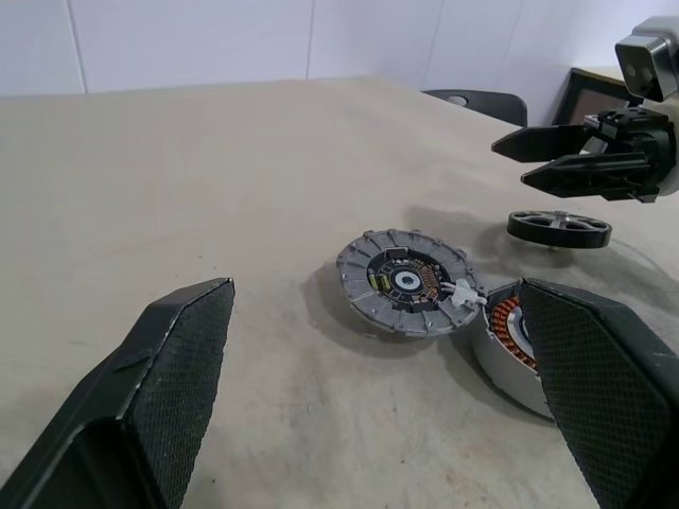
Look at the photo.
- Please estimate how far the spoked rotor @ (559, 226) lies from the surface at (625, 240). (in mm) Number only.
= 132
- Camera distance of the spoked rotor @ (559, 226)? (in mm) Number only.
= 285
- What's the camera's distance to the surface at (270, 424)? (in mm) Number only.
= 187
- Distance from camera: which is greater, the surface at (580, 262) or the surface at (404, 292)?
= surface at (580, 262)
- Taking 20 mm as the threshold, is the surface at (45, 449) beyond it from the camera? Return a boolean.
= true
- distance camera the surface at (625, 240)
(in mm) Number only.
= 367
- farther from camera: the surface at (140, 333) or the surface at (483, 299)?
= surface at (483, 299)
